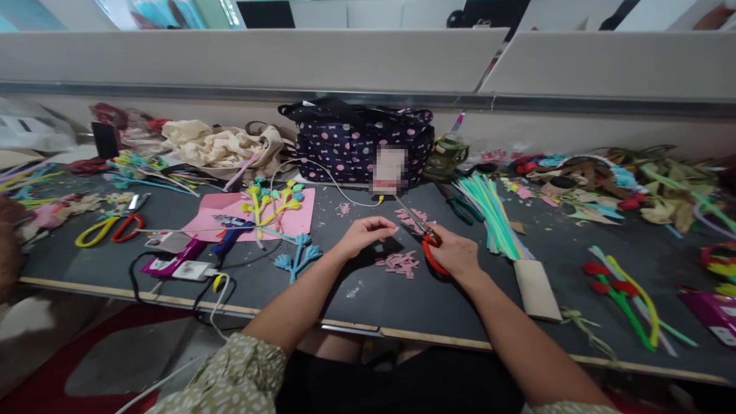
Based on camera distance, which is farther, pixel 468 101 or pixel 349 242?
pixel 468 101

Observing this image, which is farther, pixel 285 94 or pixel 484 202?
pixel 285 94

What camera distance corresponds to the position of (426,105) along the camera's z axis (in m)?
0.480

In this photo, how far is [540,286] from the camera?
14.25 inches

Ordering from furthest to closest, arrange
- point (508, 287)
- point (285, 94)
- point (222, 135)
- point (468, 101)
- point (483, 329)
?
point (285, 94)
point (222, 135)
point (468, 101)
point (508, 287)
point (483, 329)

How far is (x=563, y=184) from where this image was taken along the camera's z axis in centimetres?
55.0

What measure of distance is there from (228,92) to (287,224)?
0.673m

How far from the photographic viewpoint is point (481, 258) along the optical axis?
17.10 inches

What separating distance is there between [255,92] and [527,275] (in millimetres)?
1014

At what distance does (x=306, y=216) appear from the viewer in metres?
0.502

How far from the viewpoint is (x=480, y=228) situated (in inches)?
19.03

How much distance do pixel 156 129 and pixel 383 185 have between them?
0.688 m

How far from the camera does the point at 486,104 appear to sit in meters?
0.458

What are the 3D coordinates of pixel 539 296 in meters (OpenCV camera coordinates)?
(0.294, 0.204, 0.351)

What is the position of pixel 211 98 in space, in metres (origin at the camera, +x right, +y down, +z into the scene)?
(-0.556, -0.512, 0.659)

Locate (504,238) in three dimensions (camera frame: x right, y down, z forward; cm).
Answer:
(29.2, 9.0, 42.9)

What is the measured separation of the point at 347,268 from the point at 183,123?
2.195 ft

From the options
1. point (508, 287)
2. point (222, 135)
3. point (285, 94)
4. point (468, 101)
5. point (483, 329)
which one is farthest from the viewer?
point (285, 94)

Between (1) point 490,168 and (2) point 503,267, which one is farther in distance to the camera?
(1) point 490,168

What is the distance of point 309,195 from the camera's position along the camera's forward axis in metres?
0.556

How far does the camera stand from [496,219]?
46.9 cm

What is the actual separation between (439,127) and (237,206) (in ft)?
2.799

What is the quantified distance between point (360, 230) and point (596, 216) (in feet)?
2.083
